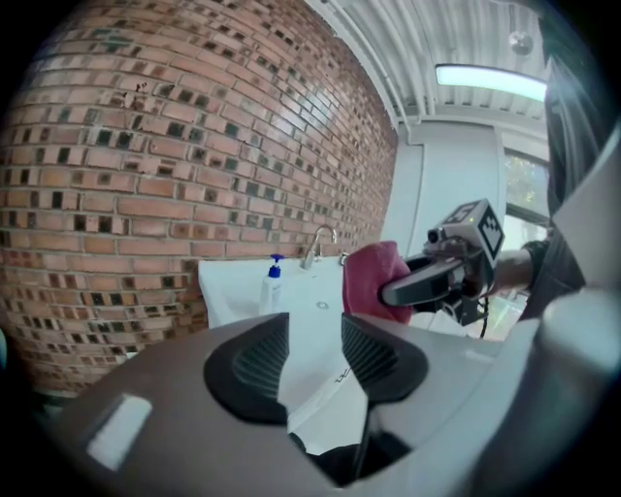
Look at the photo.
**Question:** What's the z-distance of the surface at <382, 207> from the camera?
**Answer:** About 1.56 metres

**Question:** How far into the scene is the surface at <414, 134>, counting from the camera?
**Answer:** About 1.39 metres

**Question:** Judging by depth only, is the surface at <421, 168> nearer to the viewer than the surface at <348, 200>? (Y/N)
**Answer:** N

**Question:** how far away is the surface at <362, 356> from the camera in this shot
**Answer:** About 0.07 metres

**Question:** Give me the depth of the surface at <318, 274>.
**Answer:** About 0.78 metres

